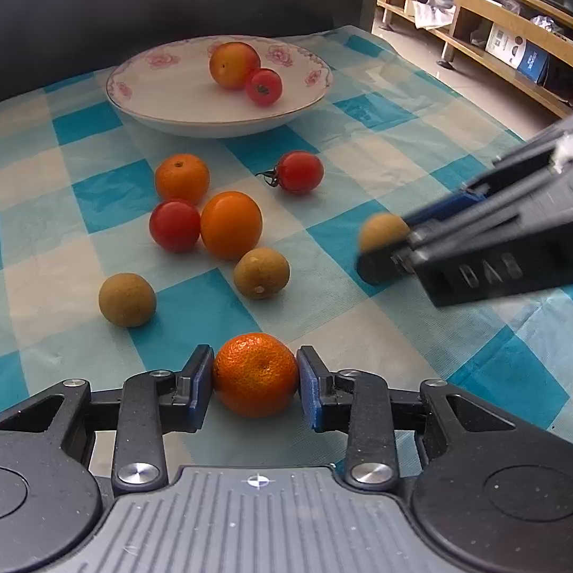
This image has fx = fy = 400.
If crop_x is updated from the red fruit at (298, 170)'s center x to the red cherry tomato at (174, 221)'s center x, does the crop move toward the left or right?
left

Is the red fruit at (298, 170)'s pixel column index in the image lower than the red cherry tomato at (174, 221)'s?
no

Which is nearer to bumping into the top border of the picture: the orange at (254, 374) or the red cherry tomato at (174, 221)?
the red cherry tomato

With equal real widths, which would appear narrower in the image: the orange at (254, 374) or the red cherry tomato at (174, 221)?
the red cherry tomato

